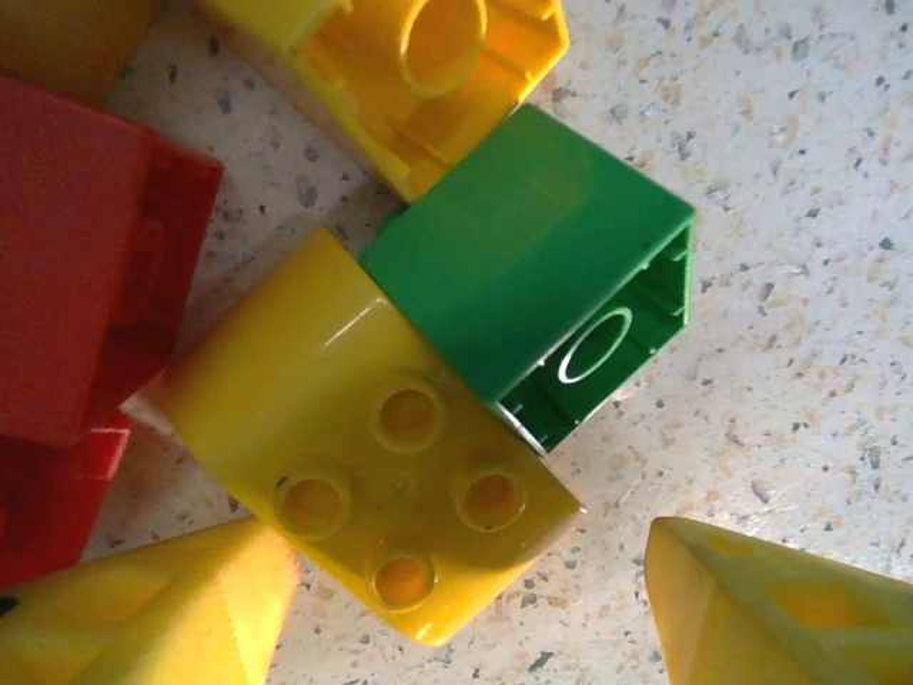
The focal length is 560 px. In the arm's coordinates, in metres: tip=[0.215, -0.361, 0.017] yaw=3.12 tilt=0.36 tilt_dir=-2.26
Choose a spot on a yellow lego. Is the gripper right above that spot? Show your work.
Yellow lego: pixel (315, 403)
Where the gripper would land: (463, 545)
Error right in the image ≈ -0.022 m
Error up in the image ≈ 0.032 m
Image right, in the arm's axes = (cos(yaw), sin(yaw)) = (cos(3.12), sin(3.12)) = (-1.000, 0.022)
Image up, in the arm's axes = (-sin(yaw), cos(yaw)) = (-0.022, -1.000)
Move = error right · image right + error up · image up = -0.022 · (-1.000, 0.022) + 0.032 · (-0.022, -1.000) = (0.021, -0.032) m
Target = tip + move = (0.215, -0.361) + (0.021, -0.032) = (0.236, -0.393) m
Distance to move = √(0.021² + (-0.032)²) = 0.038 m
Lined up (within 0.02 m)? 0.038 ≥ 0.02, so no
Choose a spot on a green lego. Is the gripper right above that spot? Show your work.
Green lego: pixel (539, 264)
Where the gripper would land: (463, 545)
Error right in the image ≈ 0.005 m
Error up in the image ≈ 0.048 m
Image right, in the arm's axes = (cos(yaw), sin(yaw)) = (cos(3.12), sin(3.12)) = (-1.000, 0.022)
Image up, in the arm's axes = (-sin(yaw), cos(yaw)) = (-0.022, -1.000)
Move = error right · image right + error up · image up = 0.005 · (-1.000, 0.022) + 0.048 · (-0.022, -1.000) = (-0.006, -0.048) m
Target = tip + move = (0.215, -0.361) + (-0.006, -0.048) = (0.209, -0.409) m
Distance to move = √((-0.006)² + (-0.048)²) = 0.048 m
Lined up (within 0.02 m)? 0.048 ≥ 0.02, so no
